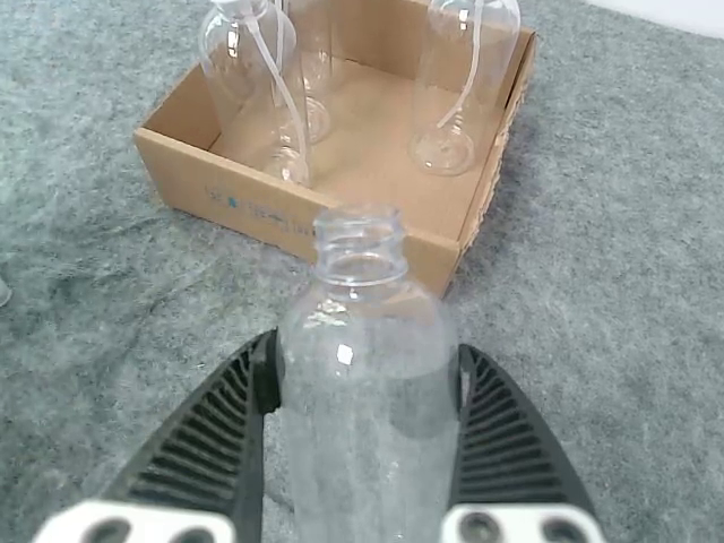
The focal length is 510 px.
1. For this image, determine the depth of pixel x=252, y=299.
24.7 centimetres from the camera.
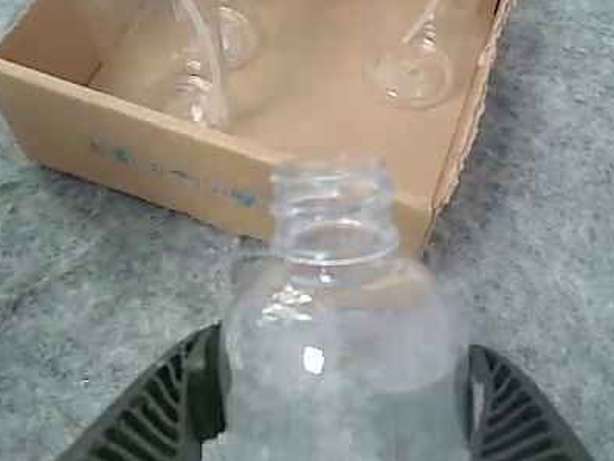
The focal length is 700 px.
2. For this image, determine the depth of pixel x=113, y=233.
26.0 centimetres from the camera.
